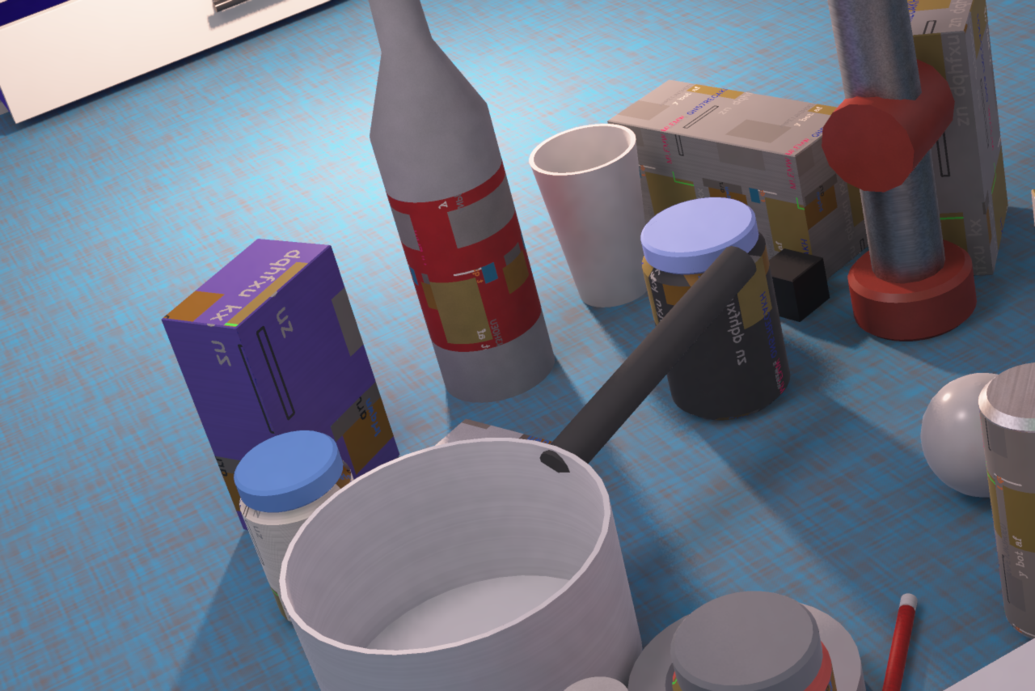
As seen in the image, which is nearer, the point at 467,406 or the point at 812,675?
the point at 812,675

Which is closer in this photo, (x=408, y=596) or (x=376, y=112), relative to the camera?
(x=408, y=596)

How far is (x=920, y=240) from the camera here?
3.616 feet

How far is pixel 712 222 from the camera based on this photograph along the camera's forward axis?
1063 millimetres

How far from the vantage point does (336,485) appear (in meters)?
0.988

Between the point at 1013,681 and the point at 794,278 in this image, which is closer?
the point at 1013,681

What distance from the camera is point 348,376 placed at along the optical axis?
3.608 ft

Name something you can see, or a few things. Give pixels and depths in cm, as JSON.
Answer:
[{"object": "pot", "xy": [487, 548], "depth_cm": 100.4}, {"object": "jar", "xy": [741, 332], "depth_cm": 106.2}]

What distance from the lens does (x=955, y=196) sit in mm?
1144

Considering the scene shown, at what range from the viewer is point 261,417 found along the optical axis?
104.6 centimetres

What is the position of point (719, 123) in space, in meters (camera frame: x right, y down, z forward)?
(0.137, -0.150, 1.223)

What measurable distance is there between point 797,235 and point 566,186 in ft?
0.512

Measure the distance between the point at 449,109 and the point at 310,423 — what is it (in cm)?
20.6

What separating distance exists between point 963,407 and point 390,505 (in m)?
0.309

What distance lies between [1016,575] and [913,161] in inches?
11.45

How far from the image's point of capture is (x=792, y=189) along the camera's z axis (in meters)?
1.174

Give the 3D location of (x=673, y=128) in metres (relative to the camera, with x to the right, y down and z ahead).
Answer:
(0.106, -0.148, 1.234)

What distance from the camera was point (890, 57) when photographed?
3.415 feet
